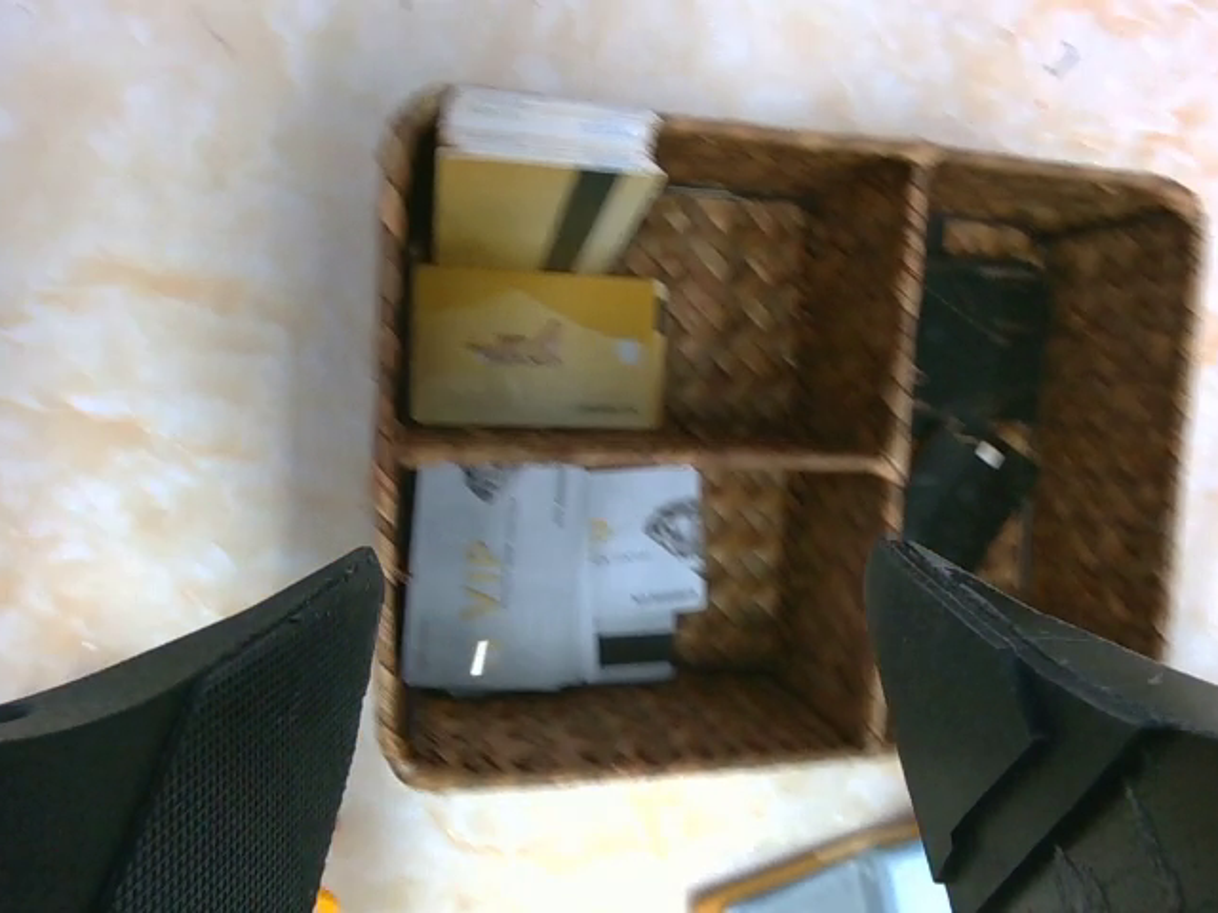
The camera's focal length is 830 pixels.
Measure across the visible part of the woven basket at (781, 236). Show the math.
Actual span ~ 18.9 cm
Opposite edges: (777, 761), (793, 131)
Apparent span = sqrt((793 - 777)**2 + (761 - 131)**2) = 630 px
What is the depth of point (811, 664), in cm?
29.5
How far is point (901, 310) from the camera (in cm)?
24.6
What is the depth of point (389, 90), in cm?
27.7
